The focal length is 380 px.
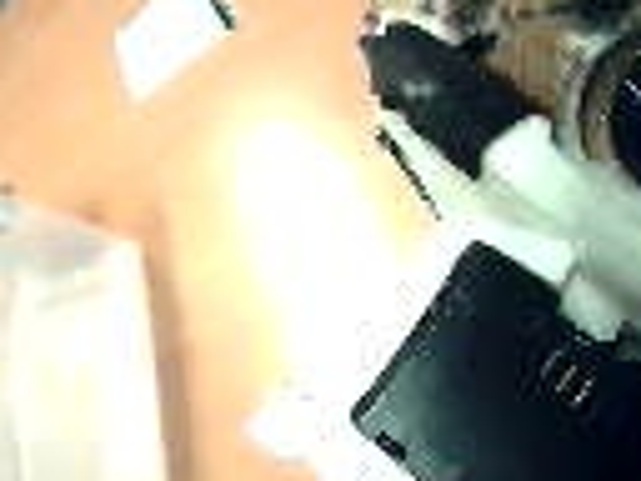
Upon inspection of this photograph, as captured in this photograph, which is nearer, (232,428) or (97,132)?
(232,428)

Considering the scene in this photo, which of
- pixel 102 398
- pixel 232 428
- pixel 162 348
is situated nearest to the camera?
pixel 102 398

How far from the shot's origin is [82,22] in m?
0.519

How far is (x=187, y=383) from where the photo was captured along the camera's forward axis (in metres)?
0.302

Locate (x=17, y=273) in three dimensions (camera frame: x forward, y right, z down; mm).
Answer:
(203, -204, 15)

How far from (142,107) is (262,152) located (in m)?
0.186

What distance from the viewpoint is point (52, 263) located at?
0.238 meters

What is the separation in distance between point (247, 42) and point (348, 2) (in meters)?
0.108

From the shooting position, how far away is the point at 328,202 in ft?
0.999

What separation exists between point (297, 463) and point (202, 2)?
507 millimetres

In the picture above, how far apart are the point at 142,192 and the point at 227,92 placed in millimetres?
136

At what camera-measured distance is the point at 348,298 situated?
28.1cm

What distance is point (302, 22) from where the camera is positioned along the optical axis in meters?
0.359

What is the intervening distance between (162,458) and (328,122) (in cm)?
33.1

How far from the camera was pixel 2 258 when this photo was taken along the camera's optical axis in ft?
0.643

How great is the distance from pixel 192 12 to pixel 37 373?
0.436 m

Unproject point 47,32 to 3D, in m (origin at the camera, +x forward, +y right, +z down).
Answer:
(0.568, -0.491, -0.434)

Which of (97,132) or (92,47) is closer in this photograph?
(97,132)

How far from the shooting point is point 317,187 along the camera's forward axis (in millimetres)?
310

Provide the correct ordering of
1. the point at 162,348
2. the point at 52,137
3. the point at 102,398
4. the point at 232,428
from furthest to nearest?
the point at 52,137
the point at 162,348
the point at 232,428
the point at 102,398

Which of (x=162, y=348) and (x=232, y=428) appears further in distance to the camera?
(x=162, y=348)

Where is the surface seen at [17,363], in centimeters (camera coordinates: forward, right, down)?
(18.0, -19.0, 7.3)

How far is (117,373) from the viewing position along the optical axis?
26.0cm
